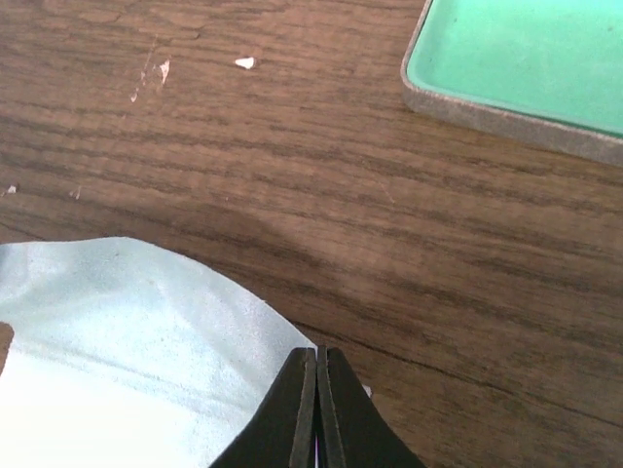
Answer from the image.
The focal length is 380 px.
* **depth reading for pixel (x=389, y=102):** 5.4 inches.
* **depth reading for pixel (x=137, y=320):** 5.1 inches.
* **depth reading for pixel (x=393, y=371):** 4.7 inches.
* **depth reading for pixel (x=244, y=149):** 5.8 inches.
